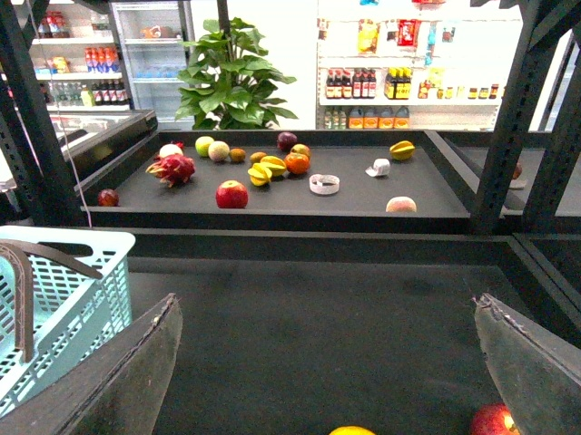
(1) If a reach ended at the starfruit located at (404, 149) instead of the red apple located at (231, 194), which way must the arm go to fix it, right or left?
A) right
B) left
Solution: B)
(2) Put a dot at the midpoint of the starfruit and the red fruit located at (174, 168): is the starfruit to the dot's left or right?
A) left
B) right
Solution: B)
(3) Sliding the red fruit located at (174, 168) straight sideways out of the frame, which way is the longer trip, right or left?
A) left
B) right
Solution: B)
